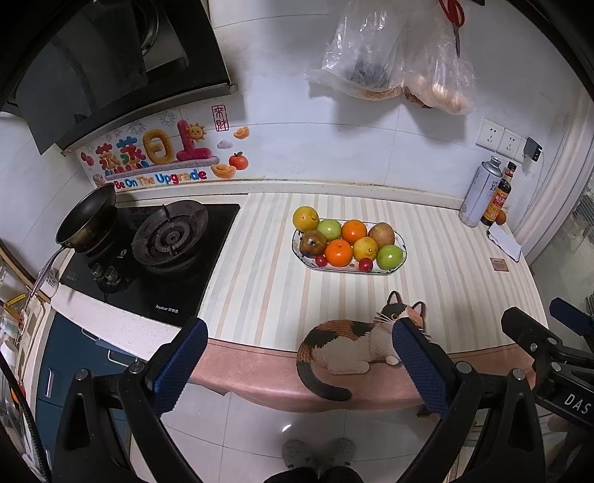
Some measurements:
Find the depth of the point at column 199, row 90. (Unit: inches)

About 14.9 in

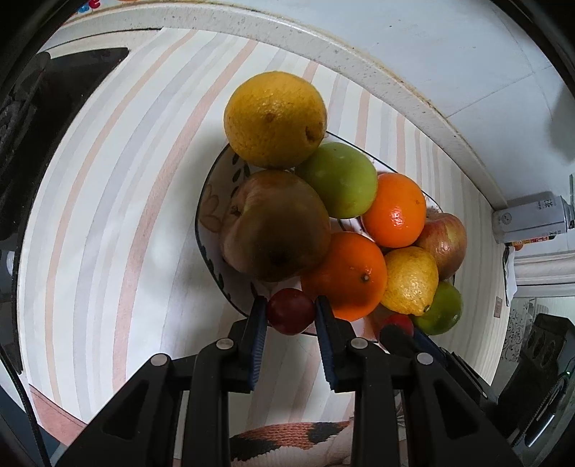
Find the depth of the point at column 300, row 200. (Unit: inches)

About 4.1 in

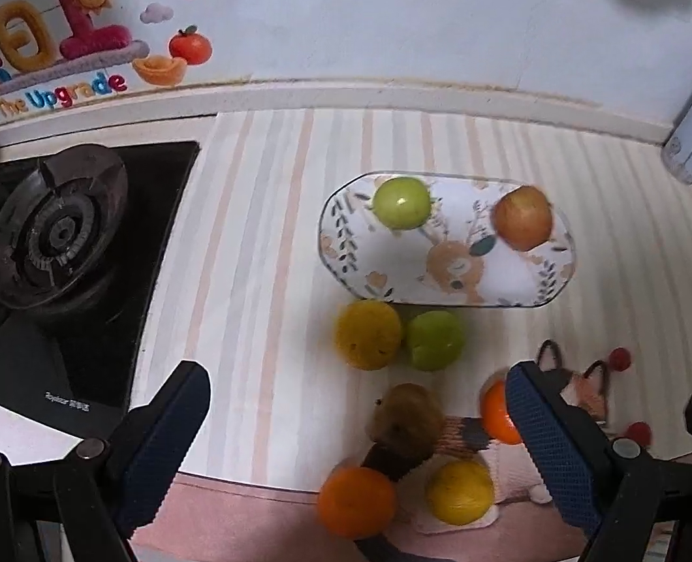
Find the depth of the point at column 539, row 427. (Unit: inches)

About 3.4 in

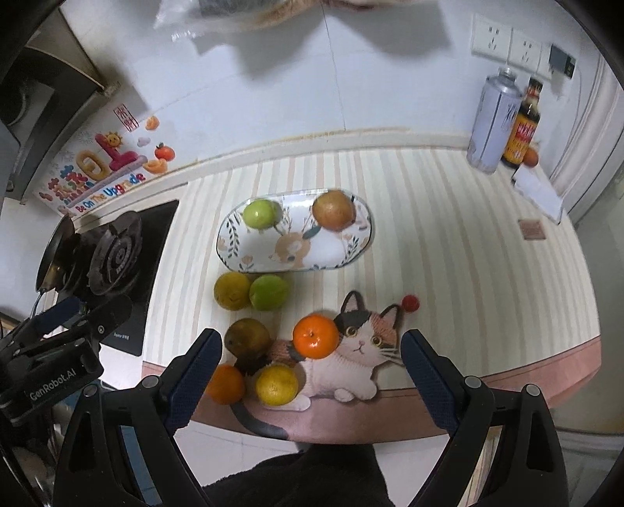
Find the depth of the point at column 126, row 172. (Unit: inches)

About 20.7 in

